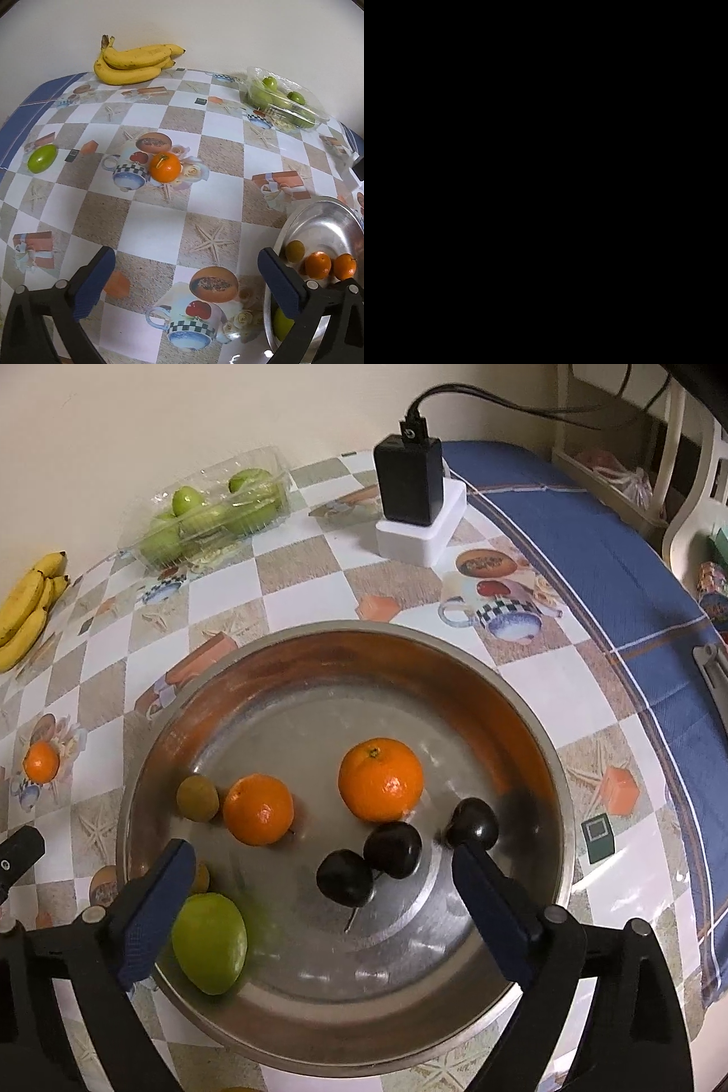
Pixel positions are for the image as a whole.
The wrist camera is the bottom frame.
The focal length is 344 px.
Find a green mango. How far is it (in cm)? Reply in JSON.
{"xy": [210, 944], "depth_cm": 13.8}
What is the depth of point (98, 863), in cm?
20.4
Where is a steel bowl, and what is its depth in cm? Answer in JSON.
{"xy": [268, 656], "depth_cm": 19.3}
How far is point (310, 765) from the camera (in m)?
0.193
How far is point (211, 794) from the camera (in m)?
0.185
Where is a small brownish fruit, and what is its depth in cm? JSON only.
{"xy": [197, 797], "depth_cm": 18.1}
